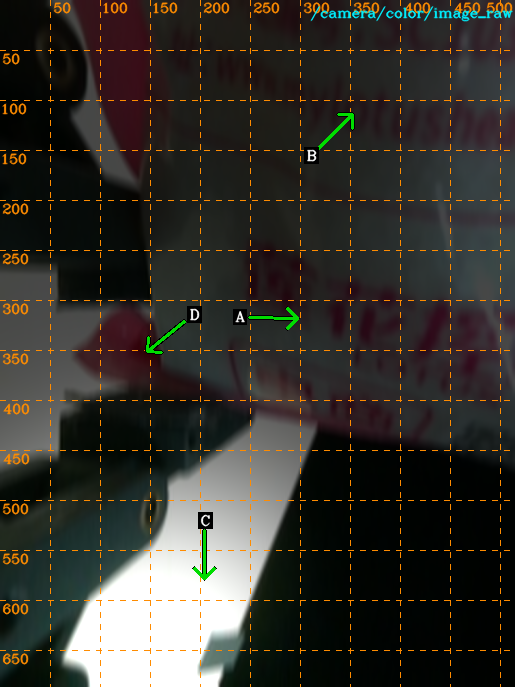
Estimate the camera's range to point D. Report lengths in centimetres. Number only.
9.0
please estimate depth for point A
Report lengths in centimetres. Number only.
6.1
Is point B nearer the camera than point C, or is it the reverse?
point B
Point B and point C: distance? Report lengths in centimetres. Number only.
27.0
